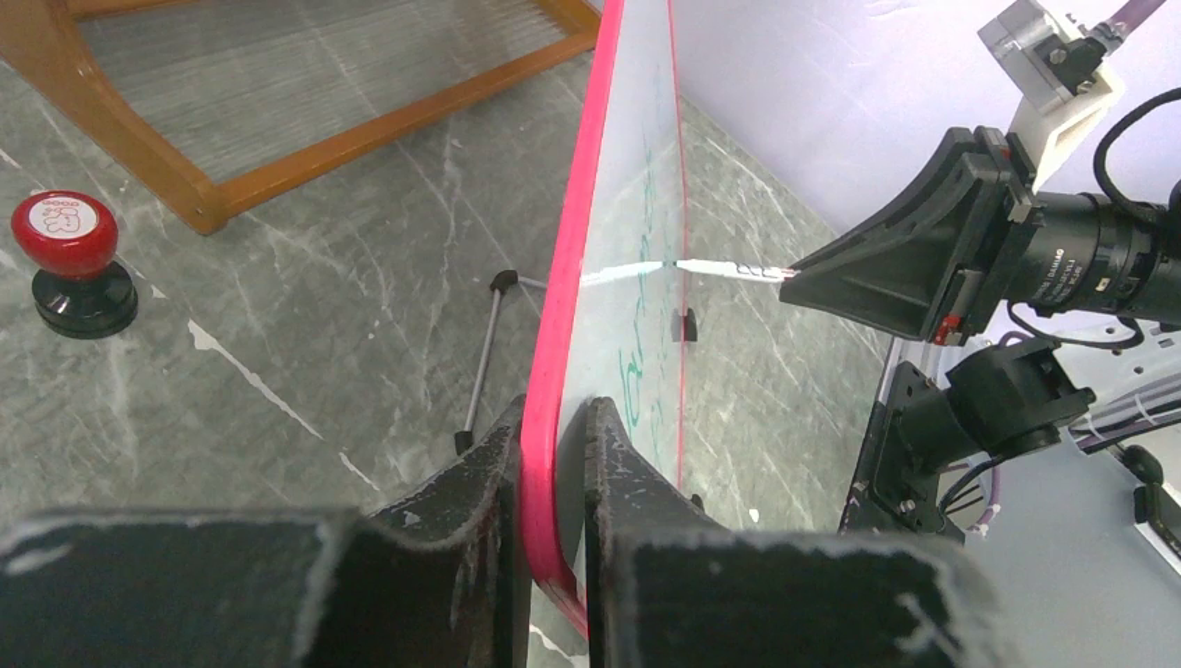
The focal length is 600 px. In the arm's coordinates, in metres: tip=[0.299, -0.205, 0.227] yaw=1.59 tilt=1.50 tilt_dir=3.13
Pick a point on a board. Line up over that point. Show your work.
Board: at (609, 354)
Going straight down, the gripper lands at: (564, 408)
Offset right in the picture: about 0.010 m
Offset up in the picture: about 0.017 m
Picture right, in the arm's axes = (cos(yaw), sin(yaw)) = (cos(1.59), sin(1.59)) = (-0.019, 1.000)
Picture up, in the arm's axes = (-sin(yaw), cos(yaw)) = (-1.000, -0.019)
Move = offset right * picture right + offset up * picture up = 0.010 * (-0.019, 1.000) + 0.017 * (-1.000, -0.019) = (-0.017, 0.010) m
Goal = tip + move = (0.299, -0.205) + (-0.017, 0.010) = (0.282, -0.195) m
Distance to move = sqrt((-0.017)^2 + 0.010^2) = 0.01972 m
Lined up before the move (within 0.02 m)? 0.01972 < 0.02, so yes
